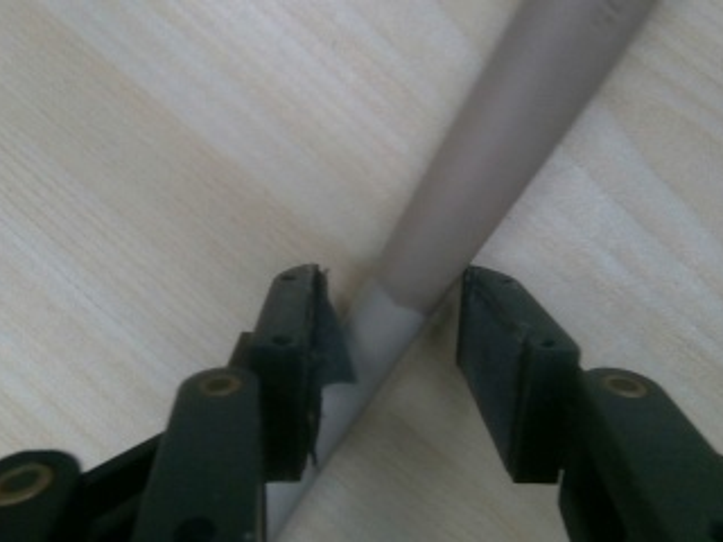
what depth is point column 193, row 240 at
~4.7 inches
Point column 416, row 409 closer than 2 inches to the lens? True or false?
False
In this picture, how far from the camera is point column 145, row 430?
~4.8 inches
